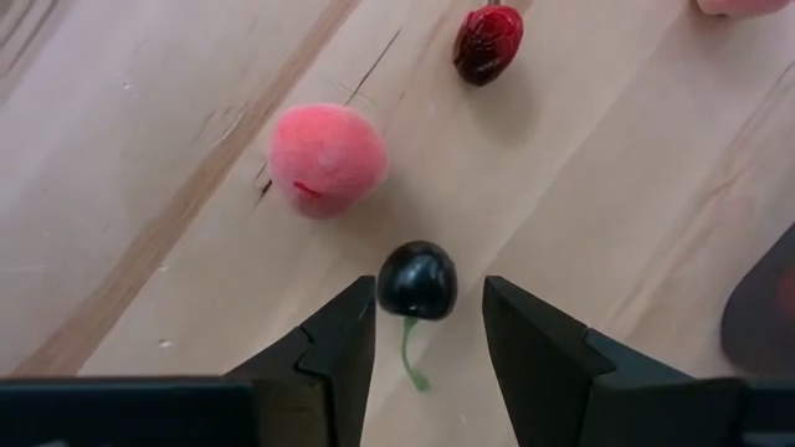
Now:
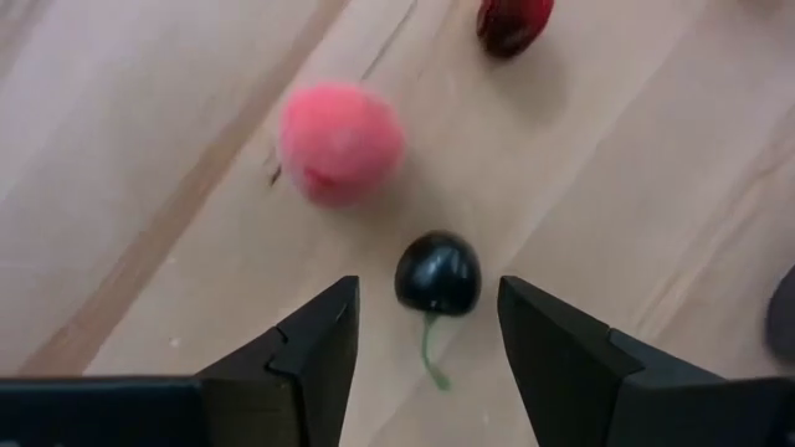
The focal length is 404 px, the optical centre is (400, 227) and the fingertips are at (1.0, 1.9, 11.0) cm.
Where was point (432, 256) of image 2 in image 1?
[412, 264]
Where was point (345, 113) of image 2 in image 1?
[332, 133]
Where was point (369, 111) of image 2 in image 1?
[354, 131]
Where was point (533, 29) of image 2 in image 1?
[503, 59]
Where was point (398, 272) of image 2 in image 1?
[380, 279]
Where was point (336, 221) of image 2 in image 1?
[322, 232]
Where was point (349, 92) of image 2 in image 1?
[336, 114]
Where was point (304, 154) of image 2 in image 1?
[294, 170]
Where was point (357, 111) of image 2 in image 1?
[343, 131]
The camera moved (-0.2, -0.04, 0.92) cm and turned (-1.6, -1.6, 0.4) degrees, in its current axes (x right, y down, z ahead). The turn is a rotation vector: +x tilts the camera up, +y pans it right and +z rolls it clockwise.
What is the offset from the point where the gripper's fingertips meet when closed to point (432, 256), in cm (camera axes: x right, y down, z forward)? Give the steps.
Match in image 1: (412, 264)
Lens distortion: small, but the shift is too small to rely on once the turn is undone
Depth ≈ 11.2 cm
Right of the camera = (x - centre x) * depth / focal length = (432 - 400) * 11.2 / 404 = 0.9 cm
Down from the camera = (y - centre y) * depth / focal length = (256 - 227) * 11.2 / 404 = 0.8 cm
From the fingertips = (right, down, depth) - fingertips = (0.9, 0.8, 11.2) - (1.0, 1.9, 11.0) = (-0.1, -1.1, 0.2) cm
Is that point where the fingertips would close? maybe
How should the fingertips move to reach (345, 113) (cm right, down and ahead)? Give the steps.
Match in image 1: (332, 133)
Lens distortion: small
With the camera's turn undone = (332, 133) rotated by (1.6, 1.6, -0.4) degrees = (342, 122)
Disparity in y = 122 - 113 = 9 px, too small to triangulate
Depth ≈ 9.6 cm
Right of the camera = (x - centre x) * depth / focal length = (345 - 400) * 9.6 / 404 = -1.3 cm
Down from the camera = (y - centre y) * depth / focal length = (113 - 227) * 9.6 / 404 = -2.7 cm
From the fingertips = (right, down, depth) - fingertips = (-1.3, -2.7, 9.6) - (1.0, 1.9, 11.0) = (-2.3, -4.6, -1.4) cm
Is that point where the fingertips would close? no
